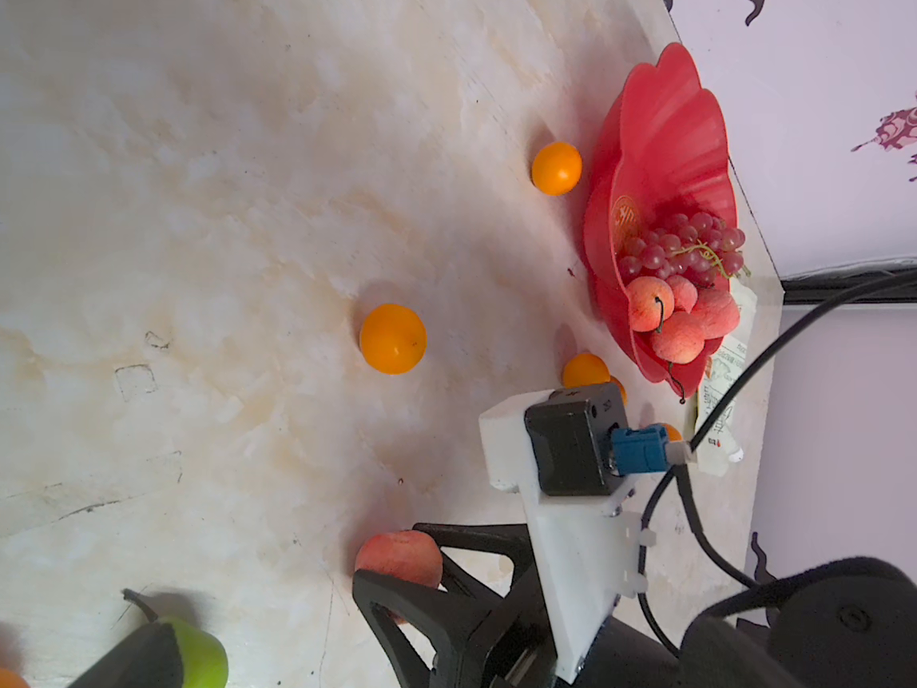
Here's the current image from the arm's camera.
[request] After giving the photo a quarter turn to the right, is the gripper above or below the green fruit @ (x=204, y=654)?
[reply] below
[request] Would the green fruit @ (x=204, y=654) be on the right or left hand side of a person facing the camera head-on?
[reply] right
